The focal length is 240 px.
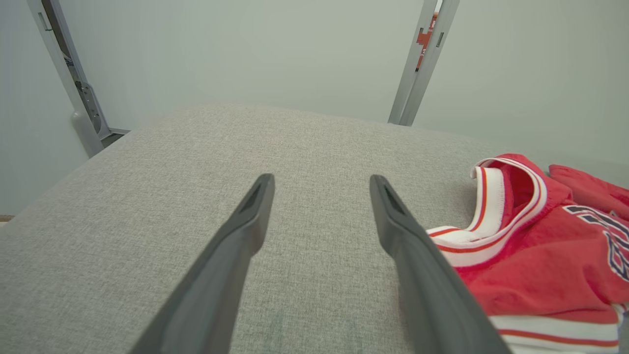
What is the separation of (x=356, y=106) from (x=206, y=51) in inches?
17.68

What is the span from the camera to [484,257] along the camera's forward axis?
182mm

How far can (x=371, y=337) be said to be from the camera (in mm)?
153

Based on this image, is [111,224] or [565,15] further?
[565,15]

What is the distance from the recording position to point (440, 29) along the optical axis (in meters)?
0.58

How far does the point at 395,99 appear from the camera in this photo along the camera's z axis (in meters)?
0.69

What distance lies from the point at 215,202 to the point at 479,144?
407mm

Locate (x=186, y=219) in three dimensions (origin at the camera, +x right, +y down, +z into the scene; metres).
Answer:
(-0.112, 0.044, 0.209)

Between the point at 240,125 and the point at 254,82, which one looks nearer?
the point at 240,125

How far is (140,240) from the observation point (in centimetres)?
18.9

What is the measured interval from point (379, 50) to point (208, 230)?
61.0cm

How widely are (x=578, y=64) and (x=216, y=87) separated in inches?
38.90

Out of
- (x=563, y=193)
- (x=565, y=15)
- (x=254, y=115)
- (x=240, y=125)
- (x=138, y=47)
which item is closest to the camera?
(x=563, y=193)

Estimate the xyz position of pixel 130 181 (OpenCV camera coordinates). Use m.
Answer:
(-0.191, 0.012, 0.243)

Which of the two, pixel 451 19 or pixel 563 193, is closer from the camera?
pixel 563 193

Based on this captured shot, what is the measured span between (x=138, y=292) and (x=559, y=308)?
0.867 ft

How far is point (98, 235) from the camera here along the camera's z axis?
189mm

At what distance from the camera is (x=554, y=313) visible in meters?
0.13

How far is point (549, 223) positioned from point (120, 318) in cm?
32.1

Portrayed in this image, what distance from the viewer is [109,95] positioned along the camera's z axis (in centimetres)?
75.1

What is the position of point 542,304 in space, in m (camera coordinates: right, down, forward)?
(0.135, 0.080, 0.135)

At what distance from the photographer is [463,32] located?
1.890 feet

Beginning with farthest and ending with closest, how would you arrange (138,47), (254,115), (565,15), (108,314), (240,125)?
(138,47) > (565,15) > (254,115) > (240,125) > (108,314)
